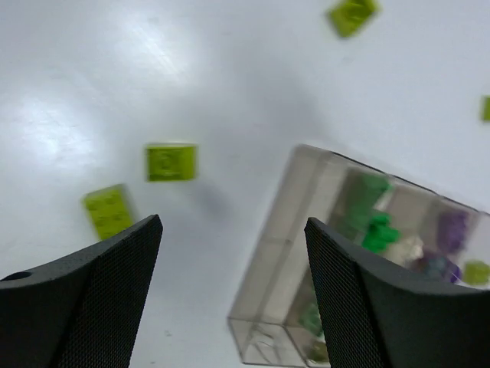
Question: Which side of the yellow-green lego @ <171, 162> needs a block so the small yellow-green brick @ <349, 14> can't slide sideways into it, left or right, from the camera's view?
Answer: Right.

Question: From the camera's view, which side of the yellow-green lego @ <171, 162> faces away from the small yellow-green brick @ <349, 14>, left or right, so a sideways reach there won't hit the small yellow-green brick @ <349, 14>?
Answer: Left.

